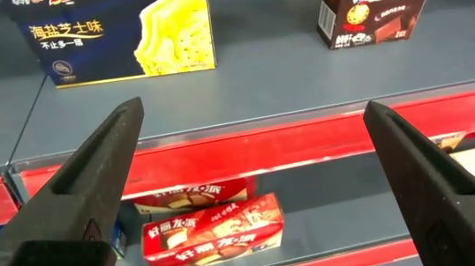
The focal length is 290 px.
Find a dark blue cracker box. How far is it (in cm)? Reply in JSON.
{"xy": [109, 24], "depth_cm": 24.4}
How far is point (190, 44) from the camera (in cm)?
26.6
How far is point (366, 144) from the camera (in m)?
0.258
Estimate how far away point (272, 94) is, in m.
0.258
